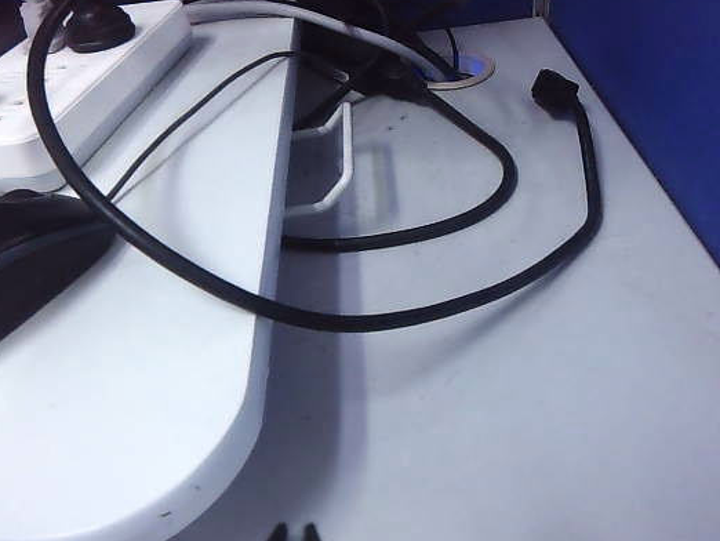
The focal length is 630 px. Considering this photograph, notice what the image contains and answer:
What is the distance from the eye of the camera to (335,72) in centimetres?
46.3

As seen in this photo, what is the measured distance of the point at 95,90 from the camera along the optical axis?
0.31m

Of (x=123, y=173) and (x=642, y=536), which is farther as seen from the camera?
(x=123, y=173)

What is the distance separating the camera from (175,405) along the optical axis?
18.5 centimetres

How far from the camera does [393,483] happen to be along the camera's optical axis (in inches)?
8.67

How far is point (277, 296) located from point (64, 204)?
10.6 centimetres

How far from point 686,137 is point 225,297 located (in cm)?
23.8

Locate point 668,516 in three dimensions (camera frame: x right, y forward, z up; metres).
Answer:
(0.101, 0.205, -0.081)

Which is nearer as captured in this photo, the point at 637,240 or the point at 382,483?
the point at 382,483

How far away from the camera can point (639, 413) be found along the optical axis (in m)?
0.24

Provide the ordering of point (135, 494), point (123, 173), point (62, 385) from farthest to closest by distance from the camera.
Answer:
point (123, 173) → point (62, 385) → point (135, 494)

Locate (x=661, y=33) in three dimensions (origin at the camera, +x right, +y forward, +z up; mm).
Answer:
(153, 325, 120)

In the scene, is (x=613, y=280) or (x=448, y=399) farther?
(x=613, y=280)

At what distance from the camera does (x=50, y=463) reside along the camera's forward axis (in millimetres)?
175

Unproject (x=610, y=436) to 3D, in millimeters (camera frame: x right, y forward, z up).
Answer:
(92, 231, -61)

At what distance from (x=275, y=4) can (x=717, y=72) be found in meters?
0.28

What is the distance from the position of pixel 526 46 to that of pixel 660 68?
193 millimetres

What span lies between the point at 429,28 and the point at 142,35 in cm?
27.4

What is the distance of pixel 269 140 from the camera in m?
0.30

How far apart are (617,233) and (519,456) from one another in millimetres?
146

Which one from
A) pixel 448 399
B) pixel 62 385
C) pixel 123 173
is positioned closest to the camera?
pixel 62 385

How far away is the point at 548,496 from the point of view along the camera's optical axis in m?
0.21

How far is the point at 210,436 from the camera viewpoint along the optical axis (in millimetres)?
175
